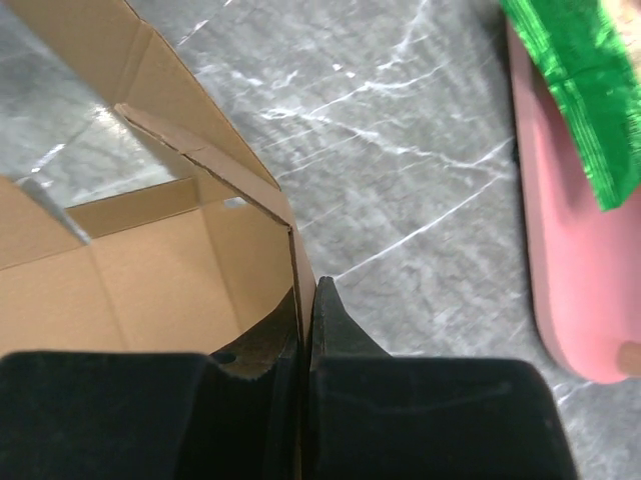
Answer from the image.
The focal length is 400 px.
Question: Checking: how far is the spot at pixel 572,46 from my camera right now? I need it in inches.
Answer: Roughly 9.7 inches.

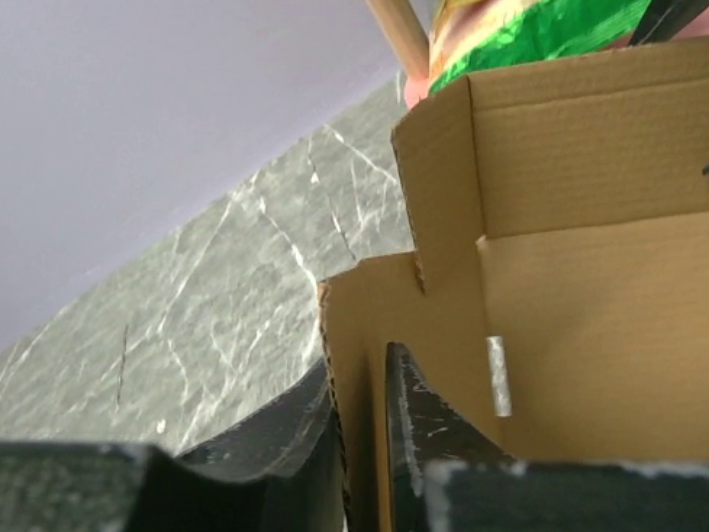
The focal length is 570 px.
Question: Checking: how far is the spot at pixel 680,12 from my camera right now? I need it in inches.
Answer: Roughly 6.0 inches.

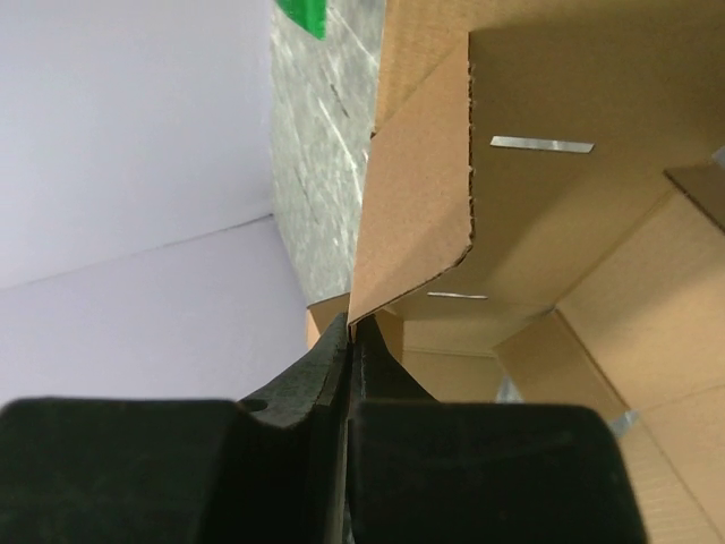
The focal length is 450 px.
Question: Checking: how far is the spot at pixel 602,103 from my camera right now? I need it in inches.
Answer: Roughly 4.7 inches.

